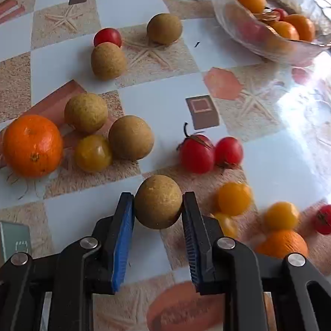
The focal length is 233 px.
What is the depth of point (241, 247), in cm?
7.4
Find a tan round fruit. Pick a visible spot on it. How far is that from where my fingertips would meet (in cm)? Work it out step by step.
Where the fingertips would meet: pixel (158, 199), depth ≈ 13.1 cm
Tan round fruit: pixel (158, 201), depth ≈ 10.6 cm
Forward = object depth − fingertip depth = 10.6 − 13.1 = -2.5 cm
Right of the fingertips ≈ 0.0 cm
Down from the fingertips ≈ -0.6 cm
Total distance = √(forward² + right² + down²) = √((-2.5)² + 0.0² + (-0.6)²) = 2.6 cm
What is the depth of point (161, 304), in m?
0.114
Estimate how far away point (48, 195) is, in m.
0.132
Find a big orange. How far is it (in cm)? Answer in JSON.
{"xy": [32, 145], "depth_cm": 11.2}
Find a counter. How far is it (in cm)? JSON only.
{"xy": [288, 146], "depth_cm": 15.7}
